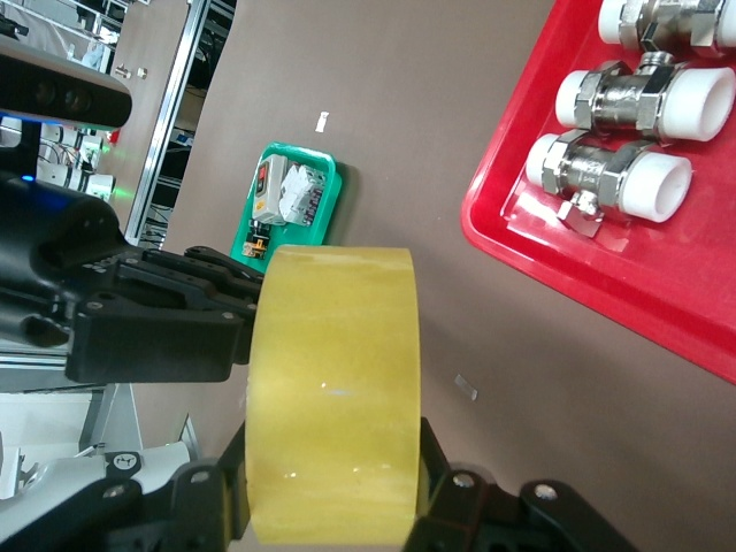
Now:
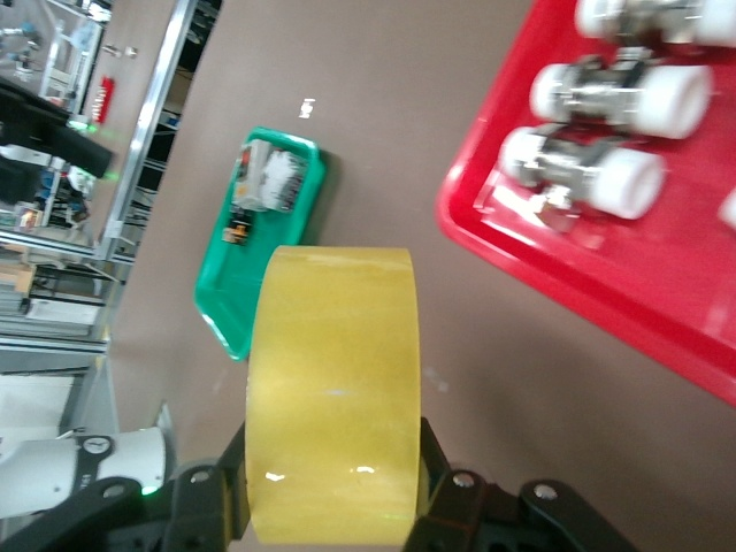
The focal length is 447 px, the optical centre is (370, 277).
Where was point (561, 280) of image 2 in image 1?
[591, 284]
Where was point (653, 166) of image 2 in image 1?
[682, 169]
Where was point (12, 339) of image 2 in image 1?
[32, 358]
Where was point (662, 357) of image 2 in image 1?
[701, 358]
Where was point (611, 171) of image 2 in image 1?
[639, 176]
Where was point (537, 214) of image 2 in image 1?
[562, 220]
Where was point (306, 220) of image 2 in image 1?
[325, 232]
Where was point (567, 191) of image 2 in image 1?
[592, 197]
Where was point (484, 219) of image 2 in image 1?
[509, 226]
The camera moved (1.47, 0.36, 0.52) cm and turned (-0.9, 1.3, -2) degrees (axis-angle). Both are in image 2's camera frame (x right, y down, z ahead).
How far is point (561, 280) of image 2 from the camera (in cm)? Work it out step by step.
Same point in image 1: (591, 284)
Lens distortion: small
Without the rotation = (591, 284) rotated by (0.9, -1.3, 2) degrees = (578, 284)
Disparity in x = 578 - 561 = 17 px
Pixels from centre = 578 - 370 = 208 px
Depth = (focal length × move right - pixels from centre × move ahead) / disparity = (447 × 1.47 - 208 × 0.52) / 17 = (657.09 - 108.16) / 17 = 548.93 / 17 = 32.3 cm
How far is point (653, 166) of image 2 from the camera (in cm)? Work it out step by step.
Same point in image 1: (682, 169)
Lens distortion: small
Without the rotation = (682, 169) rotated by (0.9, -1.3, 2) degrees = (672, 174)
Disparity in x = 672 - 653 = 19 px
Pixels from centre = 672 - 370 = 302 px
Depth = (focal length × move right - pixels from centre × move ahead) / disparity = (447 × 1.47 - 302 × 0.52) / 19 = (657.09 - 157.04) / 19 = 500.05 / 19 = 26.3 cm
